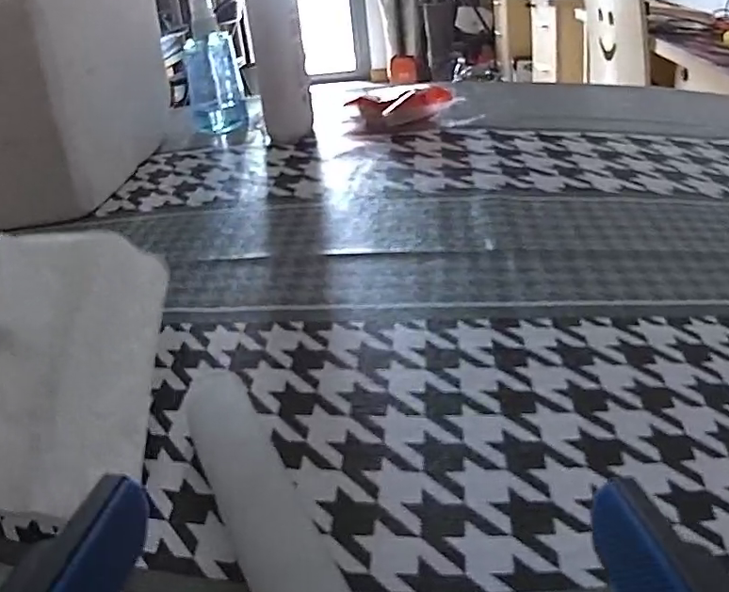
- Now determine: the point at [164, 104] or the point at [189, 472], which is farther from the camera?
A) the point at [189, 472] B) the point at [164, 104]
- B
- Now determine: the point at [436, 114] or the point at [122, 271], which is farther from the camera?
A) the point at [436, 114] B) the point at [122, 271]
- A
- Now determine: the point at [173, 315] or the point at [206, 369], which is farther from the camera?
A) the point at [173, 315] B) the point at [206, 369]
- A
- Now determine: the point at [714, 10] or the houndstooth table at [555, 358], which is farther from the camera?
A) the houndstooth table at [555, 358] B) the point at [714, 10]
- B
